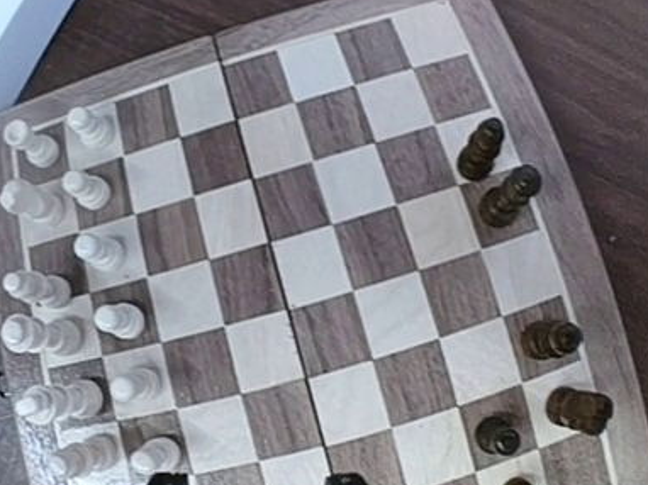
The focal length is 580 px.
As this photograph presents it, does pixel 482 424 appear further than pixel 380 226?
No

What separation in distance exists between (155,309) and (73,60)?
165 mm

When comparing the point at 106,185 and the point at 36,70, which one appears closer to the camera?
the point at 106,185

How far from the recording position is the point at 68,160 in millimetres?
266

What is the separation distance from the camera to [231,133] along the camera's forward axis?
0.263m

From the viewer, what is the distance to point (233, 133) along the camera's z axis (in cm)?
26.3

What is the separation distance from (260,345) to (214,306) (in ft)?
0.087

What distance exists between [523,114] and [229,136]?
5.53 inches

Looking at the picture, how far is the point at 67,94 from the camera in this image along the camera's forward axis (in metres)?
0.274

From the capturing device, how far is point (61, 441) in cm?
23.9

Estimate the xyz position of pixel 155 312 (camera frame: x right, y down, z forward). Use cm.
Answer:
(-7.5, 3.2, 24.9)

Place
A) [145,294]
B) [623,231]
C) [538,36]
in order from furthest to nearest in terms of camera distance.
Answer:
[538,36]
[623,231]
[145,294]

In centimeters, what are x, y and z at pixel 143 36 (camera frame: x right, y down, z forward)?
(-10.3, -11.9, 30.5)

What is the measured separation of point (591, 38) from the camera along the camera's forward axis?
0.293 m

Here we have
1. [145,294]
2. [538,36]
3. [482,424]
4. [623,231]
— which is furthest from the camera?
[538,36]

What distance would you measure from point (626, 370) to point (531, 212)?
0.281 ft

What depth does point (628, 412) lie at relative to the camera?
23.2 cm

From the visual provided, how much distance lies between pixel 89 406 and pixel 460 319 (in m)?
0.166

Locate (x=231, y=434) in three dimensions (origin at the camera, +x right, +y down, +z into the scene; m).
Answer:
(-0.038, 0.084, 0.237)

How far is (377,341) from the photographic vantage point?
0.243 meters

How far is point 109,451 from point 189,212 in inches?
4.55

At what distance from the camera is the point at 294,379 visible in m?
0.241

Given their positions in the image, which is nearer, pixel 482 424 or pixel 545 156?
pixel 482 424
